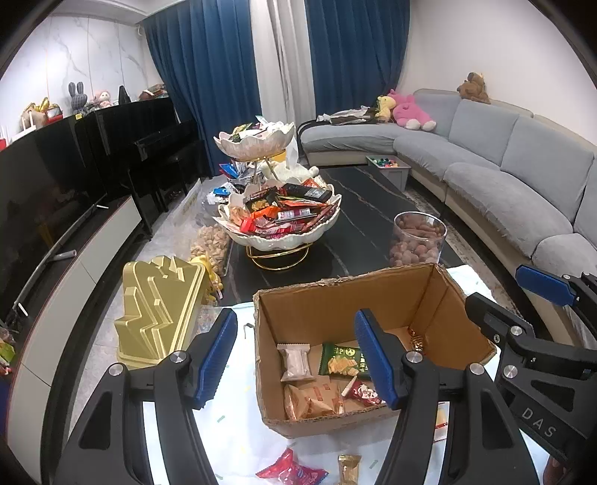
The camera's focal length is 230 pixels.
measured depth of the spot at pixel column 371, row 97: 206 cm
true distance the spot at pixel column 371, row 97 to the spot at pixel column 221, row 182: 193 cm
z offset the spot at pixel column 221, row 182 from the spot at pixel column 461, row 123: 89 cm
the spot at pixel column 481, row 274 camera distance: 87 cm
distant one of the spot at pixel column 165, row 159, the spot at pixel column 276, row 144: the spot at pixel column 165, row 159
